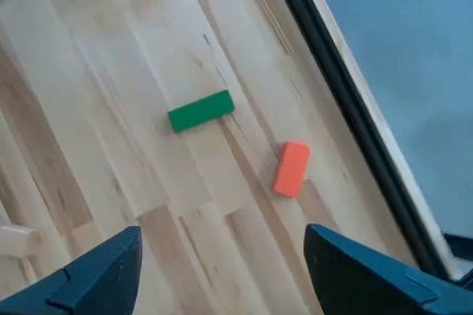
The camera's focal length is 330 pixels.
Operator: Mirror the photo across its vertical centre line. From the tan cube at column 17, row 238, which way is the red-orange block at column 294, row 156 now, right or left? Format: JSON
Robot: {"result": "left"}
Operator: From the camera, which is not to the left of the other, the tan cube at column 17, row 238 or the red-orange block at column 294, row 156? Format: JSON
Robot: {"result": "the red-orange block"}
